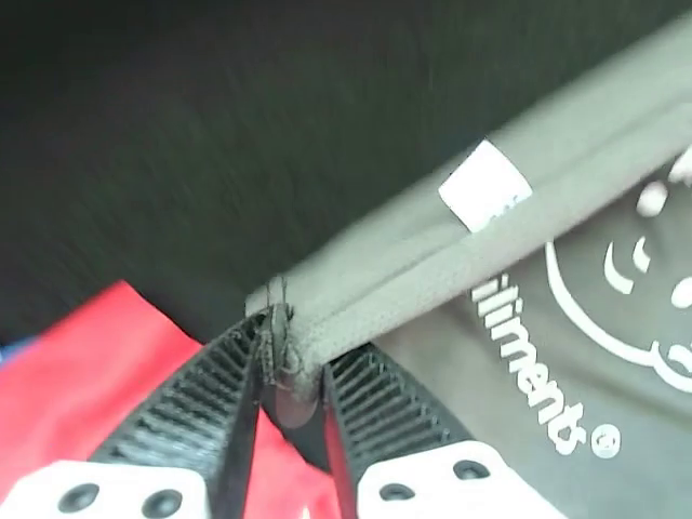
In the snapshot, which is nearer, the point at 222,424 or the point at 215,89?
the point at 222,424

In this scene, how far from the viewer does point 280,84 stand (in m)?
0.20

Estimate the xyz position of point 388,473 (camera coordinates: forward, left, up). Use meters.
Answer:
(0.076, -0.008, -0.034)

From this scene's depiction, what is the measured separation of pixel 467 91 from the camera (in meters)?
0.20

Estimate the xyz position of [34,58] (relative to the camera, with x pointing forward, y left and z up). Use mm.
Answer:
(211, 129, 83)

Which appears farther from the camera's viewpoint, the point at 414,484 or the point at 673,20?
the point at 673,20

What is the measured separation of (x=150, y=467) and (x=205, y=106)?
0.532 ft

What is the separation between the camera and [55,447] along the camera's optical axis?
0.642ft

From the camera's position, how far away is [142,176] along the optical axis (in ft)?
0.68

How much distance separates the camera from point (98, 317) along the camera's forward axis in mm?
203

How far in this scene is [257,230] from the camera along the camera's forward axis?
0.20 metres

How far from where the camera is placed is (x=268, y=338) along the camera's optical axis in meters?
0.12

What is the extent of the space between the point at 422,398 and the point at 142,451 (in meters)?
0.05

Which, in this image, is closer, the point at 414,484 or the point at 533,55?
the point at 414,484

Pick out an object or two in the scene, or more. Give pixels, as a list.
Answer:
- grey shirt (606, 346)

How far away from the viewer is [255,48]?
203 millimetres

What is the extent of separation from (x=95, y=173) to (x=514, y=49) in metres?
0.18

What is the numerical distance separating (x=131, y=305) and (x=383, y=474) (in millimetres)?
157
